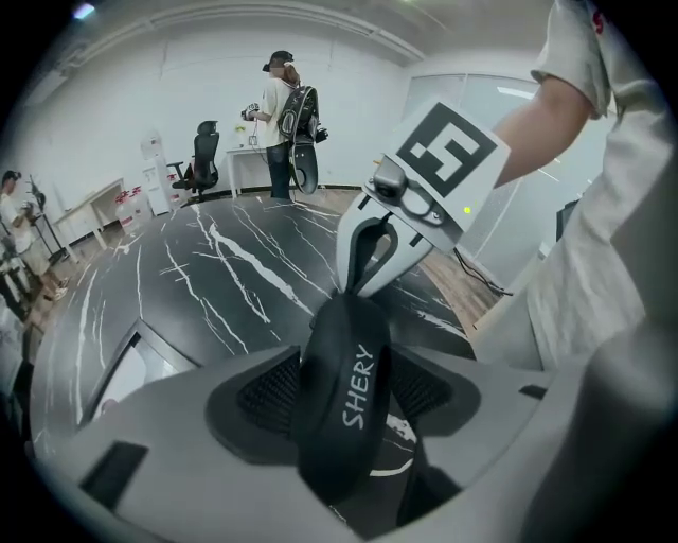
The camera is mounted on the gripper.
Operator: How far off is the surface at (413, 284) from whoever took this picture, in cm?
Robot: ~23.3 centimetres.
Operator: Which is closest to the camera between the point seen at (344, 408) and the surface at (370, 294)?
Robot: The point seen at (344, 408).
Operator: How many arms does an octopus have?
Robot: An octopus has eight arms.
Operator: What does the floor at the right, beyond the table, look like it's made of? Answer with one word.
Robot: Wood
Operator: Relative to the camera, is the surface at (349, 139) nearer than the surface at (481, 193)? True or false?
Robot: False.
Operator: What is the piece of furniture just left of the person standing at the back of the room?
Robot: A black office chair
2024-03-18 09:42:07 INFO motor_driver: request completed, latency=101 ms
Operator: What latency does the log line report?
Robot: The log line reports a latency of 101 ms.
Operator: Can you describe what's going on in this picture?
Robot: Grippers are holding a black case with white lettering over a dark marble-patterned table, while other people stand further back in a white-walled room.
